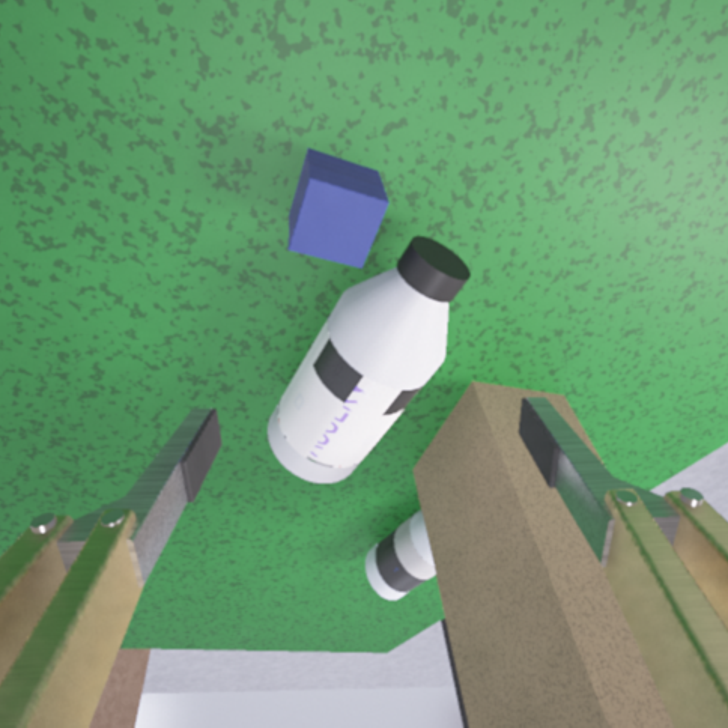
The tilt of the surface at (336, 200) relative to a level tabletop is 0°.
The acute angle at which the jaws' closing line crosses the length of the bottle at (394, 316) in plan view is 61°.
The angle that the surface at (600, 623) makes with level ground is 90°.
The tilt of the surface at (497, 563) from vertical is 0°.
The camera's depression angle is 44°.
